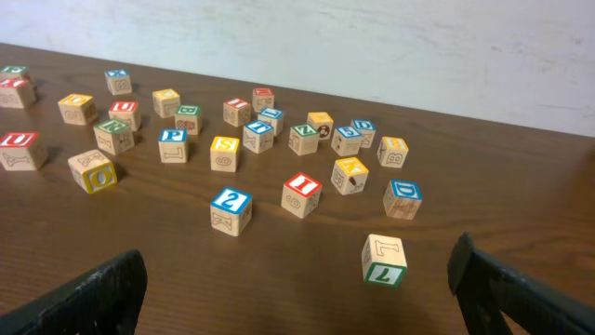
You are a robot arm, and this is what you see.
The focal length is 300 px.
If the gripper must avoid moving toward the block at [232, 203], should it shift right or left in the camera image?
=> Right
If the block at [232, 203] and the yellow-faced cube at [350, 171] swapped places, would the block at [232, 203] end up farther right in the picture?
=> Yes
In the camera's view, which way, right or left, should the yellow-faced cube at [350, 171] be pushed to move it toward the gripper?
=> Left
